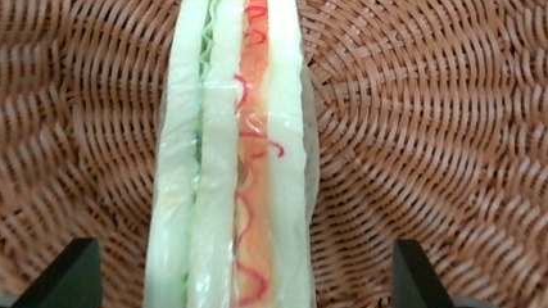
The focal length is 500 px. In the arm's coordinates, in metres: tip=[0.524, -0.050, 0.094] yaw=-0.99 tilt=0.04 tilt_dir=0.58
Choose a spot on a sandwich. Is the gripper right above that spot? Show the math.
Sandwich: at (232, 184)
Spot straight below the gripper: (250, 246)
Offset right in the image ≈ -0.005 m
Offset up in the image ≈ 0.024 m
Image right, in the arm's axes = (cos(yaw), sin(yaw)) = (cos(-0.99), sin(-0.99)) = (0.549, -0.836)
Image up, in the arm's axes = (-sin(yaw), cos(yaw)) = (0.836, 0.549)
Move = offset right · image right + offset up · image up = -0.005 · (0.549, -0.836) + 0.024 · (0.836, 0.549) = (0.017, 0.017) m
Target = tip + move = (0.524, -0.050) + (0.017, 0.017) = (0.541, -0.033) m
Distance to move = √(0.017² + 0.017²) = 0.024 m
Lined up (within 0.02 m)? 0.024 ≥ 0.02, so no
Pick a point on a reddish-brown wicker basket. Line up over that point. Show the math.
Reddish-brown wicker basket: at (476, 30)
Spot straight below the gripper: (250, 246)
Offset right in the image ≈ 0.102 m
Offset up in the image ≈ 0.070 m
Image right, in the arm's axes = (cos(yaw), sin(yaw)) = (cos(-0.99), sin(-0.99)) = (0.549, -0.836)
Image up, in the arm's axes = (-sin(yaw), cos(yaw)) = (0.836, 0.549)
Move = offset right · image right + offset up · image up = 0.102 · (0.549, -0.836) + 0.070 · (0.836, 0.549) = (0.115, -0.047) m
Target = tip + move = (0.524, -0.050) + (0.115, -0.047) = (0.639, -0.097) m
Distance to move = √(0.115² + (-0.047)²) = 0.124 m
Lined up to begin with (within 0.02 m)? 0.124 ≥ 0.02, so no
